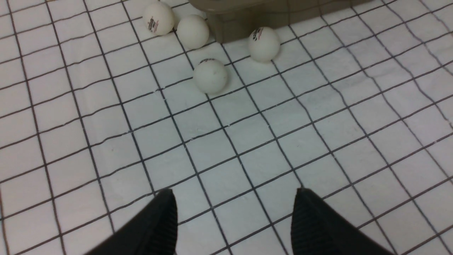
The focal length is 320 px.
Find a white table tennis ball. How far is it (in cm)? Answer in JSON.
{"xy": [263, 38], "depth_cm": 37.7}
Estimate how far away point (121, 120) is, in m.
0.369
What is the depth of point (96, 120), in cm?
36.8
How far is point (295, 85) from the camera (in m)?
0.393
